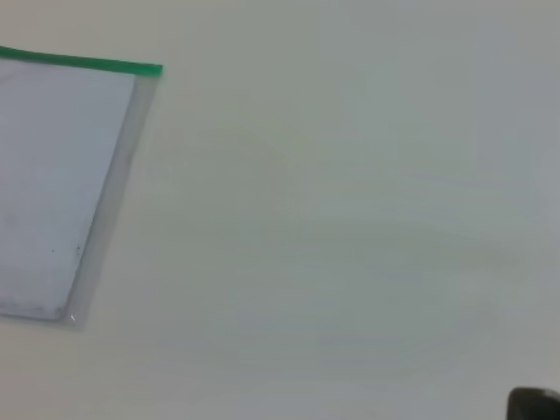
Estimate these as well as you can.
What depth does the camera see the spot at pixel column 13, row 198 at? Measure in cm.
55.4 cm

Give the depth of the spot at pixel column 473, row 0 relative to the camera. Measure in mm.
688 mm

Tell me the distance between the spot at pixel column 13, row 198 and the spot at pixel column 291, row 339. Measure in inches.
8.9 in

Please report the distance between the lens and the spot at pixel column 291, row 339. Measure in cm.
49.9 cm

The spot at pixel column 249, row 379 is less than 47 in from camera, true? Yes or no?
yes

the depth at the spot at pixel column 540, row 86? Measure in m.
0.633 m

